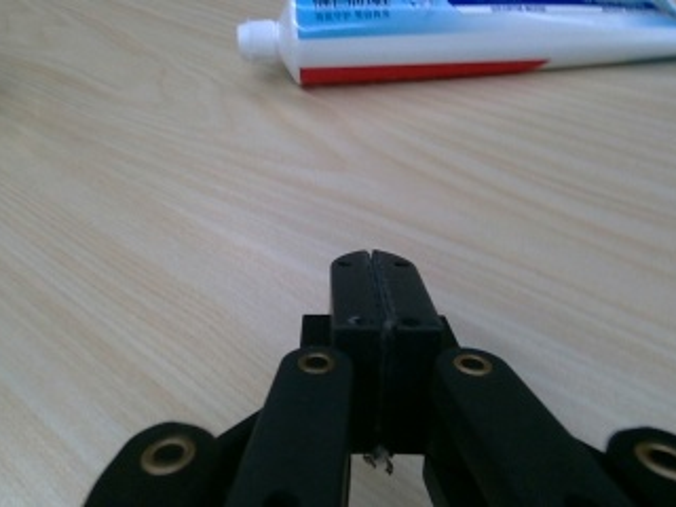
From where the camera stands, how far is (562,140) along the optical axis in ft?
0.604

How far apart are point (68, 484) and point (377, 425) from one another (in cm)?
9.8

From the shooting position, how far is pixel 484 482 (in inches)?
2.13

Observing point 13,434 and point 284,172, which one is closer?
point 13,434

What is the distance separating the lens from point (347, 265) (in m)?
0.103

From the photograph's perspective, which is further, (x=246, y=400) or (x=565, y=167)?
(x=565, y=167)

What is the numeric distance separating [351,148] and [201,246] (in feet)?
0.237

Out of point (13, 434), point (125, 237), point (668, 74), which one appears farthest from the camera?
point (668, 74)

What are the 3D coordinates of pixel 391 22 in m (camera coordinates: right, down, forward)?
(0.022, -0.096, 0.190)

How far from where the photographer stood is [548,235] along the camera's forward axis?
16.0 centimetres

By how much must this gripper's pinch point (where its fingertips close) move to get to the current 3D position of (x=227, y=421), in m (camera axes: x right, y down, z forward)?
(-0.037, 0.042, 0.018)

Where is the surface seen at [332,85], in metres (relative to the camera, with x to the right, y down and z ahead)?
(-0.003, -0.078, 0.214)

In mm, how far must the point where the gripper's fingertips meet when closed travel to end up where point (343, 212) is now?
63

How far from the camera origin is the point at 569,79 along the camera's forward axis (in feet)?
0.672

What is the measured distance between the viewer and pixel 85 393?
0.138m

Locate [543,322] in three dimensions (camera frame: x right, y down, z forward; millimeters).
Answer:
(63, 21, 143)

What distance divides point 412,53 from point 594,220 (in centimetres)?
9.9

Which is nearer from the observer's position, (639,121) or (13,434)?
(13,434)

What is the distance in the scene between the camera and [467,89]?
206mm

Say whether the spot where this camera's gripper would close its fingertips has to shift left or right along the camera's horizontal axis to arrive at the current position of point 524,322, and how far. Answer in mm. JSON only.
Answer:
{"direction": "right", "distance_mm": 52}

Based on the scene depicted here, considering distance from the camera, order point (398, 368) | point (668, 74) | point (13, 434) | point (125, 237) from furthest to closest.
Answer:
point (668, 74) → point (125, 237) → point (13, 434) → point (398, 368)

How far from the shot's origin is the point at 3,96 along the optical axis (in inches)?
9.08

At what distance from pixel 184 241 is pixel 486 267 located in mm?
108

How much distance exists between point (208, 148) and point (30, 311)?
0.092 m

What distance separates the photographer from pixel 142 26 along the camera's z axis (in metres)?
0.259

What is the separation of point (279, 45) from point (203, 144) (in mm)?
54

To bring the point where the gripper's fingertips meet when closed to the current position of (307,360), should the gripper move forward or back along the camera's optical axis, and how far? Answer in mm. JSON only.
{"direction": "back", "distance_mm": 39}
